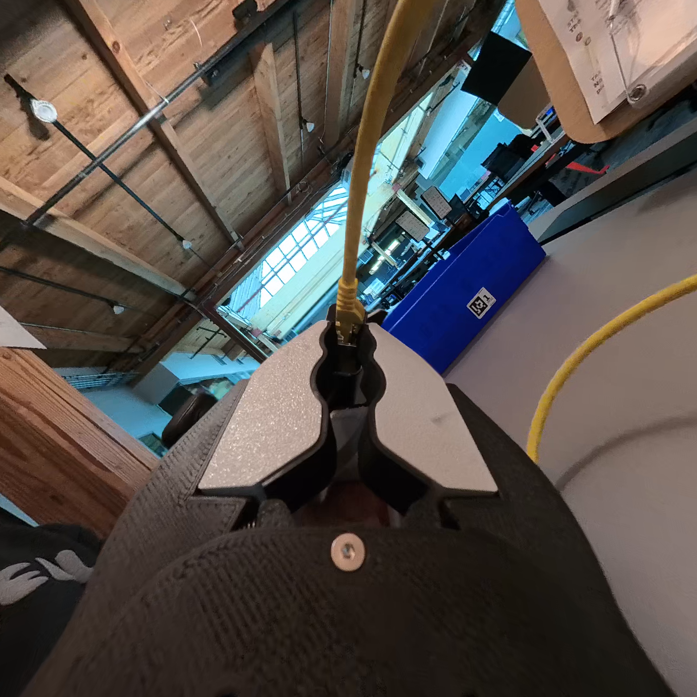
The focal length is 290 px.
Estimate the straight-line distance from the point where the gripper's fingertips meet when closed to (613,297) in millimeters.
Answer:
259

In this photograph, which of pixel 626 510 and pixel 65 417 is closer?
pixel 626 510

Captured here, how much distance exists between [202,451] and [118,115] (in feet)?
11.522

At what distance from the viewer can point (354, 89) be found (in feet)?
15.606

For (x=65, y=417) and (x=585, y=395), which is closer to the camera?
(x=585, y=395)

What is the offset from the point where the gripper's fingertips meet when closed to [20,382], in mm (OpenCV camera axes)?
(-762, 88, 535)

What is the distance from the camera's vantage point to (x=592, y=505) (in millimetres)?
149

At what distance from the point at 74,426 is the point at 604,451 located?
958mm

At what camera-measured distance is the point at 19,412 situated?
0.629 meters

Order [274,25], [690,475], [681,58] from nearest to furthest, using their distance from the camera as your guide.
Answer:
[690,475] < [681,58] < [274,25]

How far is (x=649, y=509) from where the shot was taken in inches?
5.11

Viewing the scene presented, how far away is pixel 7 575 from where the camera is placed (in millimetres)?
222

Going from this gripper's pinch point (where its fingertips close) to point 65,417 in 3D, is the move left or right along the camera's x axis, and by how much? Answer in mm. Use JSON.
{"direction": "left", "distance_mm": 670}

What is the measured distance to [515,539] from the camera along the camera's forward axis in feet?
0.181

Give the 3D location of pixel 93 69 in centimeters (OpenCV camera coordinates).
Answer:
(-179.2, -196.0, 205.5)

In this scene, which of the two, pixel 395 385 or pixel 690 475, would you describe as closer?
pixel 395 385

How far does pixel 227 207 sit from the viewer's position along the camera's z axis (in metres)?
4.335

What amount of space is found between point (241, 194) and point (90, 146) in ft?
7.226

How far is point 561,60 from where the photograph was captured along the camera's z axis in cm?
31.6

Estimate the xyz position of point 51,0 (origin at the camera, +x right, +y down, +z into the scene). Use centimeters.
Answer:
(-172.2, -201.9, 169.5)

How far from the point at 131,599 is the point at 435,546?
0.049m

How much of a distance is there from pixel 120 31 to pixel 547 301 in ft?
10.766

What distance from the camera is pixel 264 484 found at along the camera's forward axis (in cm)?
6.4

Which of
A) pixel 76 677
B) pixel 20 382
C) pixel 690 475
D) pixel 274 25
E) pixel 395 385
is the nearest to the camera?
pixel 76 677

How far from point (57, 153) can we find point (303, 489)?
135.97 inches

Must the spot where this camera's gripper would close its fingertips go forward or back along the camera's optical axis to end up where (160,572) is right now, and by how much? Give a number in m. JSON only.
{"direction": "back", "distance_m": 0.094}

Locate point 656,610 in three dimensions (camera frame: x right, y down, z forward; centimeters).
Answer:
(11.3, 9.6, 10.7)
